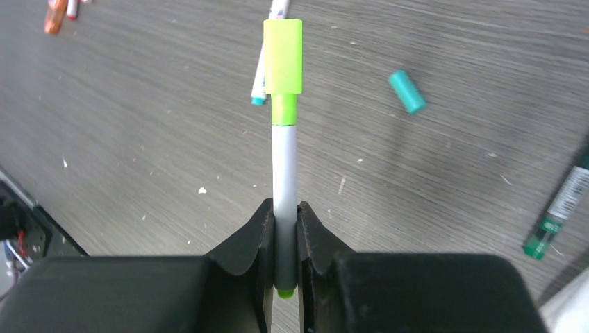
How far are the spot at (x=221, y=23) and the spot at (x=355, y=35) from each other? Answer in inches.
5.4 inches
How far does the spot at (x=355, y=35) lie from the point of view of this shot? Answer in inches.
9.0 inches
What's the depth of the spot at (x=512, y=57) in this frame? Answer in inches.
7.2 inches
